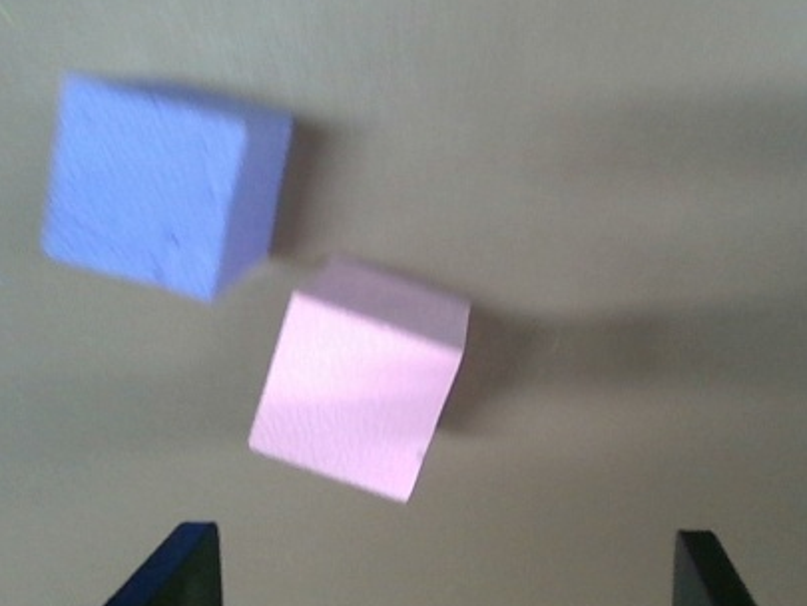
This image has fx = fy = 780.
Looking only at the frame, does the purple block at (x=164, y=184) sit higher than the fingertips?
Yes.
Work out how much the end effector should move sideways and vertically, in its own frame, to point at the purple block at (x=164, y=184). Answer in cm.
Move 9.3cm left and 8.4cm up.
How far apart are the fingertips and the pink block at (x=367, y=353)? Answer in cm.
Looks like 9.7cm.
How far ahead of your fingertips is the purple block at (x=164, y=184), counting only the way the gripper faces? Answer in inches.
About 3.2in along the axis.
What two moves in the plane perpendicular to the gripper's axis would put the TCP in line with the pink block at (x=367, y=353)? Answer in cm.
Move 3.1cm left and 3.0cm up.
